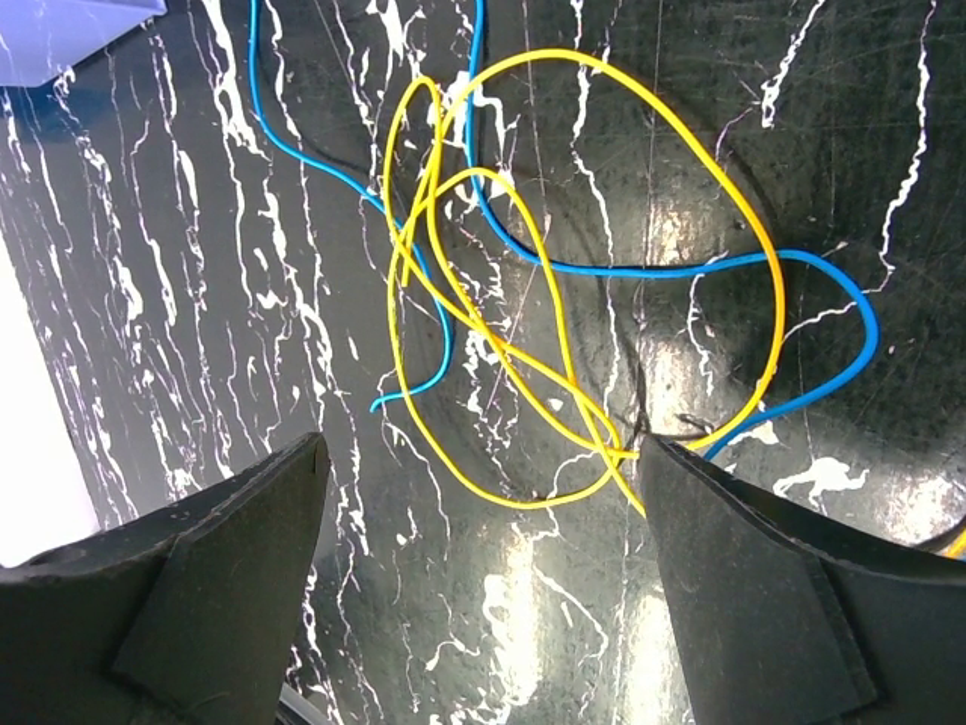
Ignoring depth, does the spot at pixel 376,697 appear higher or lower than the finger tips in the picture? Lower.
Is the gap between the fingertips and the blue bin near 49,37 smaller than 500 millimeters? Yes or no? Yes.
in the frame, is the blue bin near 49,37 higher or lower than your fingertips Higher.
